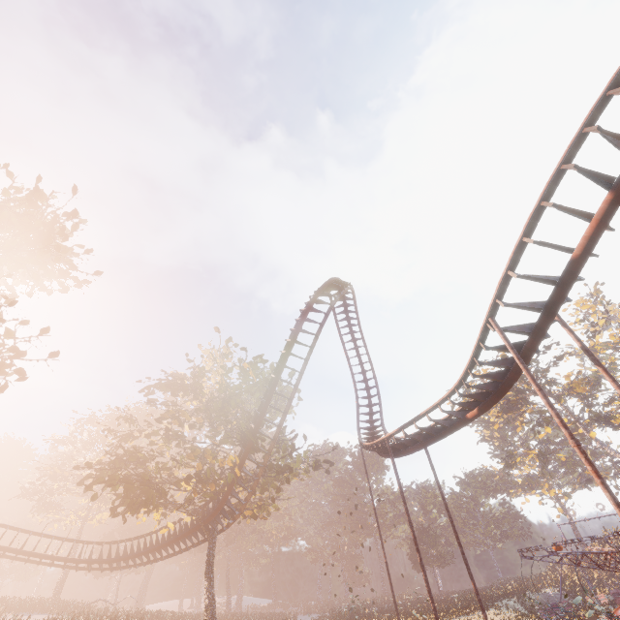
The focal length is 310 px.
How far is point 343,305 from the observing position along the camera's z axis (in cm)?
2938

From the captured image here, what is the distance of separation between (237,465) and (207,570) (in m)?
7.01

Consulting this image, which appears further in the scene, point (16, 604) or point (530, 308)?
point (16, 604)

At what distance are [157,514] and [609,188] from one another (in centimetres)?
3285

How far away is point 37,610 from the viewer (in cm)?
3481

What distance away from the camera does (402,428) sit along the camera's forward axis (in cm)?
1574

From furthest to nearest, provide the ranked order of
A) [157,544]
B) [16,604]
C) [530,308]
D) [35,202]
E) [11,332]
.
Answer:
[16,604]
[157,544]
[35,202]
[11,332]
[530,308]

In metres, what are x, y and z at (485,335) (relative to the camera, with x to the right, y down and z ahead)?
(5.96, 0.87, 10.50)

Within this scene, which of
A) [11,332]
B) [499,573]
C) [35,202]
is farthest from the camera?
[499,573]

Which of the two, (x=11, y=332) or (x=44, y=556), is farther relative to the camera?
(x=44, y=556)

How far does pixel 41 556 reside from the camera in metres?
26.4

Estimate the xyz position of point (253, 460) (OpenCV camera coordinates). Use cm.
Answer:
(-362, 964, 1983)

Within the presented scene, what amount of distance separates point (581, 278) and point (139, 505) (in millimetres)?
24350

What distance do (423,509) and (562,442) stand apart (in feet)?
106

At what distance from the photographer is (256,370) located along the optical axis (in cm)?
2728

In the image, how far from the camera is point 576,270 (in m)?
8.15

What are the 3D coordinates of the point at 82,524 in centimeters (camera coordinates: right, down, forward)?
(-3151, 2976, 4300)

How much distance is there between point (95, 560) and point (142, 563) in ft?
15.9

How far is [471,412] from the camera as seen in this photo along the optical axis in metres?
13.6

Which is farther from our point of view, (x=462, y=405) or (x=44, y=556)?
(x=44, y=556)

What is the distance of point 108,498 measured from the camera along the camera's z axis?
43438mm

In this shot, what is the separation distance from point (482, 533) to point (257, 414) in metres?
65.0

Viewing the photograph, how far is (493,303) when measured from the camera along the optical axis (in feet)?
31.6
